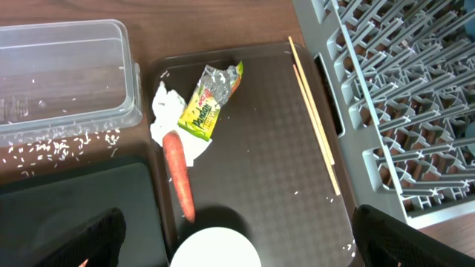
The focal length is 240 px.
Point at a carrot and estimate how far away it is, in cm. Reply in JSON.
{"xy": [172, 141], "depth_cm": 35.7}
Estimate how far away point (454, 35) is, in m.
0.48
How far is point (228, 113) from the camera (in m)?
0.41
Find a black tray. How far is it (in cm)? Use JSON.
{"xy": [264, 196], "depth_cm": 38.3}
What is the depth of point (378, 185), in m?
0.35
